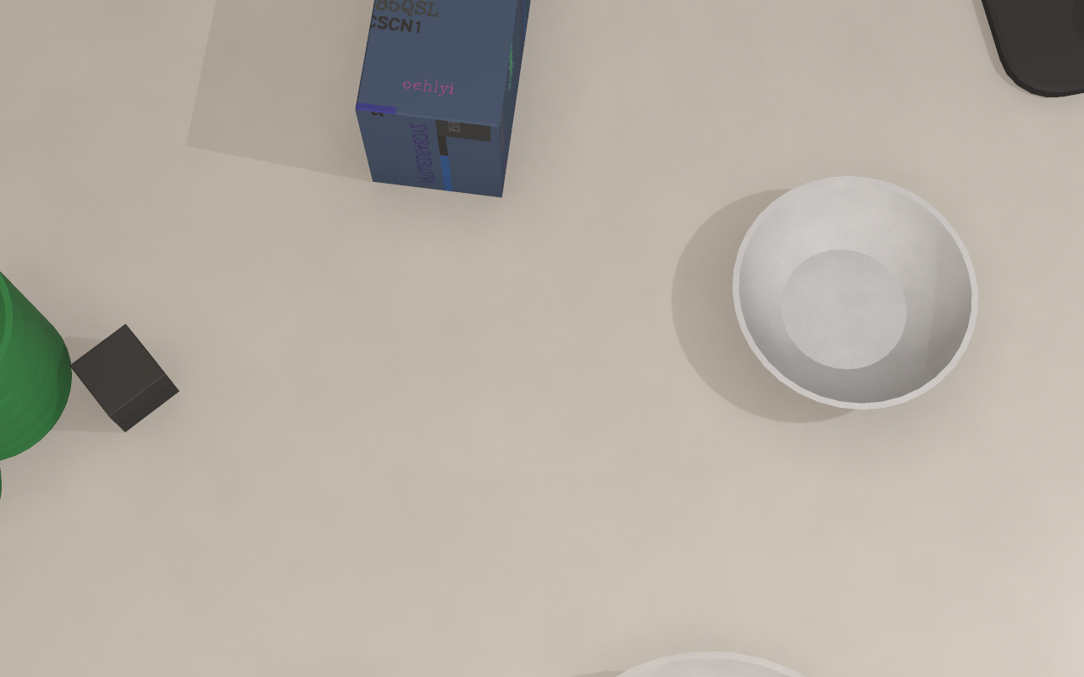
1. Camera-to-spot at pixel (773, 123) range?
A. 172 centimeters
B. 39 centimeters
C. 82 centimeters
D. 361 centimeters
C.
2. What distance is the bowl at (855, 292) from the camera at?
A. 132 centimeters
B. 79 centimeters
B.
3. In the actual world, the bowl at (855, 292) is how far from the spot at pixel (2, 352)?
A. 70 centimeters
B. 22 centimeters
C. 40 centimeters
C.
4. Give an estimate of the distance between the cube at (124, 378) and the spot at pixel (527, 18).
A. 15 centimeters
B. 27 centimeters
B.
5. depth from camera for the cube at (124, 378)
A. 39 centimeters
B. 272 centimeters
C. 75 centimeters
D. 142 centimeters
C.
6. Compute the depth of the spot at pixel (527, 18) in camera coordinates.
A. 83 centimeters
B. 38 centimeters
A.
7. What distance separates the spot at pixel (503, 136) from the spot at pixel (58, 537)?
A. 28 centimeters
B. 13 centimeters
A.
